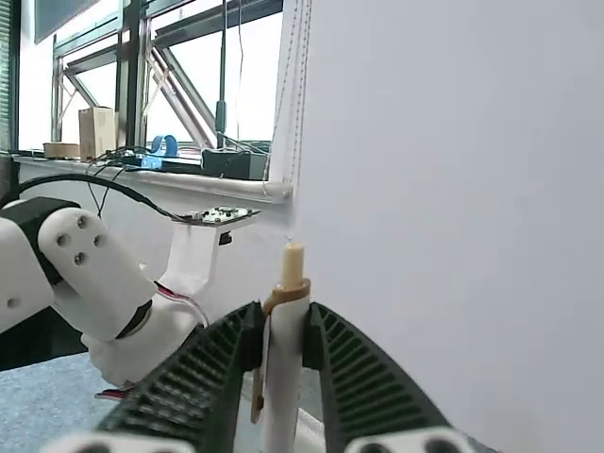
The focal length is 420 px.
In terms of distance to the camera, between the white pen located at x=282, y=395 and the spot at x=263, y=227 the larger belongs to the spot at x=263, y=227.
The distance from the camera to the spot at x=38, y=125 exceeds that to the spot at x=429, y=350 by 53.2 inches.
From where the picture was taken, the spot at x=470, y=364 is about 19.6 inches away.
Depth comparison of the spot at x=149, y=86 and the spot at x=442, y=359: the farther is the spot at x=149, y=86.
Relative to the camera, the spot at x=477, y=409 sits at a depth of 19.3 inches.
